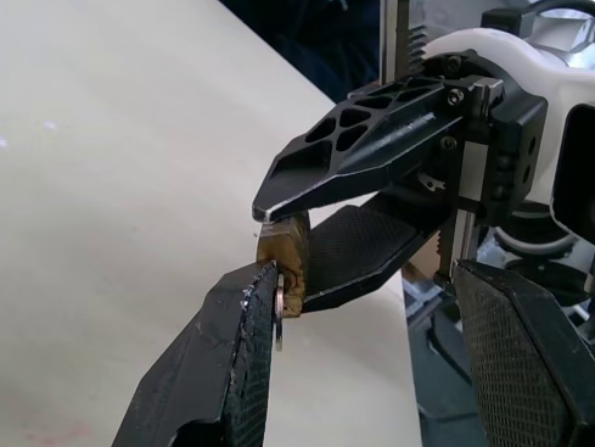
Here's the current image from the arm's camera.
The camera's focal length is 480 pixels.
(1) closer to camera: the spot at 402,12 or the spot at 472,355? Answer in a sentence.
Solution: Looking at the spot at 402,12 and the spot at 472,355, what sits nearer the lens is the spot at 472,355.
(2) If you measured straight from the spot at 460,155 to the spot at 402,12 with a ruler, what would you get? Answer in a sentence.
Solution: Measured in 3D, the distance from the spot at 460,155 to the spot at 402,12 is 46mm.
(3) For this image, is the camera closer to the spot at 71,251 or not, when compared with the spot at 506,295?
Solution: No
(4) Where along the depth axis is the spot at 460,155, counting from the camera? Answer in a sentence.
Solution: The range from the camera to the spot at 460,155 is 149mm.
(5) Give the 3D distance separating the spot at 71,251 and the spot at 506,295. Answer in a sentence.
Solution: The spot at 71,251 and the spot at 506,295 sit about 187mm from each other.
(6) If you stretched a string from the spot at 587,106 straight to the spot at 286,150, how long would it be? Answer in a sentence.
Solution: A straight line from the spot at 587,106 to the spot at 286,150 would be 85mm long.
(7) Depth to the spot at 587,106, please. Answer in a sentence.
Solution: From the viewpoint of this photo, the spot at 587,106 is 130mm away.
